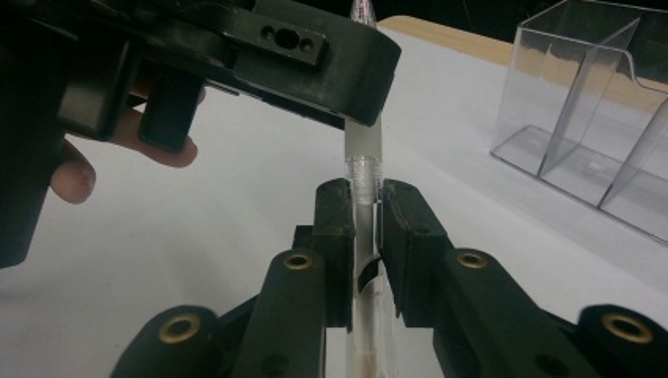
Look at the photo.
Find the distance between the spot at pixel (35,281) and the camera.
24.1 cm
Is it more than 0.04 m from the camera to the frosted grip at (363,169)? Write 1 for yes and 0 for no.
1
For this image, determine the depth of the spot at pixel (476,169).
26.8 cm
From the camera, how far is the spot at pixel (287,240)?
24.1 cm
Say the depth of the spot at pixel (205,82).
15.0 cm
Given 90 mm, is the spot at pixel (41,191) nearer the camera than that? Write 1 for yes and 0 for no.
0
